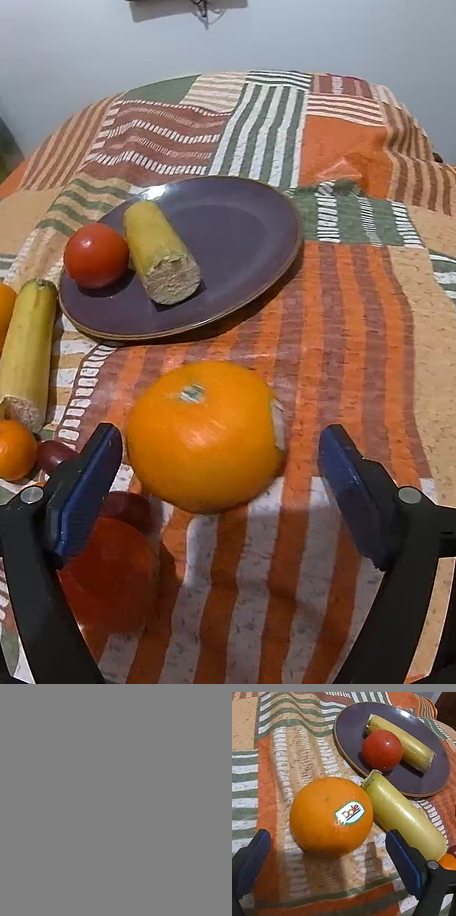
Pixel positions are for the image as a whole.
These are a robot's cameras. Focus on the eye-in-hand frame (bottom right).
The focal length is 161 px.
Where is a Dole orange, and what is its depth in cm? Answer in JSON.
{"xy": [331, 816], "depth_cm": 10.2}
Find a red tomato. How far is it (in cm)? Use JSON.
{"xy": [382, 750], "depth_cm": 16.1}
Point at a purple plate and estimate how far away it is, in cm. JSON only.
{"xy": [349, 728], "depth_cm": 21.2}
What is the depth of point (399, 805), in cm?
13.2
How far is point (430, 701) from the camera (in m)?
0.423
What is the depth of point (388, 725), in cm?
19.9
